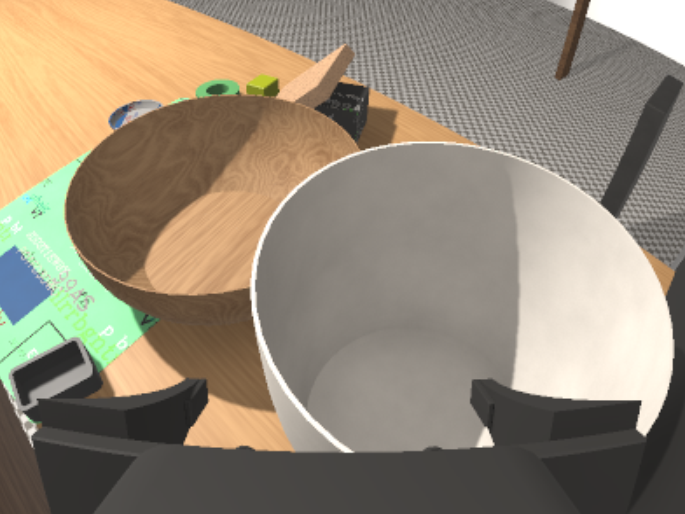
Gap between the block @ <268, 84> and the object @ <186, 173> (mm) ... 145
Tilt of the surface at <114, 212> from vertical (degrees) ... 35
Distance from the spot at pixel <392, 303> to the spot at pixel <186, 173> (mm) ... 264
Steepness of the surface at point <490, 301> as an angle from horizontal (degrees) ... 79
